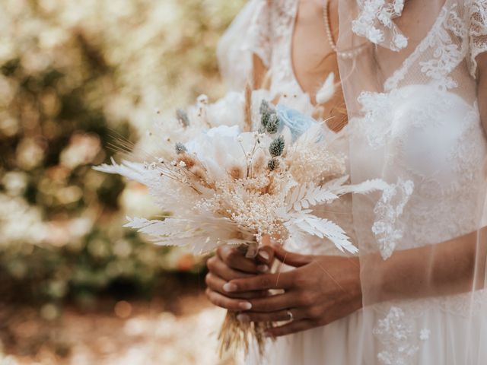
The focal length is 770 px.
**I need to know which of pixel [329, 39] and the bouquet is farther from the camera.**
Looks like pixel [329, 39].

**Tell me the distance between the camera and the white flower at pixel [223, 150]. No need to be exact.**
It's about 98cm away.

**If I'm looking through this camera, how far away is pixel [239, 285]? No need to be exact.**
The camera is 114cm from pixel [239, 285].

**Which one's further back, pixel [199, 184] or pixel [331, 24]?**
It would be pixel [331, 24].

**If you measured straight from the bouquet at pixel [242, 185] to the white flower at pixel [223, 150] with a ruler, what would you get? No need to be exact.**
Around 5cm.

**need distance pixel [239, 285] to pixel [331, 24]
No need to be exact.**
Looks like 44cm.

